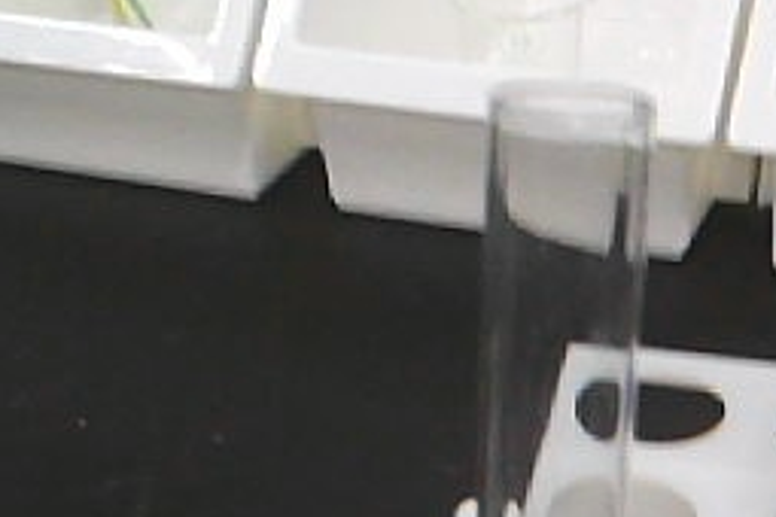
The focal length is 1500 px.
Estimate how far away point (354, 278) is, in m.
0.498
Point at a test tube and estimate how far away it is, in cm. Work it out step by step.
Position in the image: (570, 144)
Edges: (478, 472), (624, 480)
Size in pixels = √((624 − 478)² + (480 − 472)²) = 146 px
Actual size ≈ 1.6 cm
Depth = focal length × actual size / size in pixels = 1500 × 1.6 / 146 = 16.4 cm
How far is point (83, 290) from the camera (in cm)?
49.7
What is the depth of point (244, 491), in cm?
40.3
